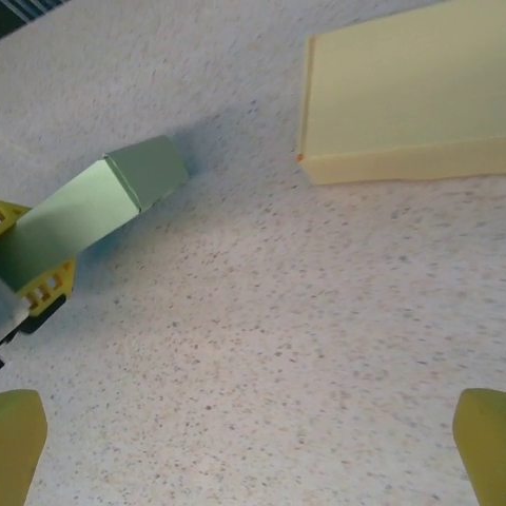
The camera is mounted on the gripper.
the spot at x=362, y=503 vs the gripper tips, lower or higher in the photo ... lower
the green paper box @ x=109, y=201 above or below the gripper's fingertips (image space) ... above
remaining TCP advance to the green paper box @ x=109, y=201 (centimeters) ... 18.3
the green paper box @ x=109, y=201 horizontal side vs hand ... left
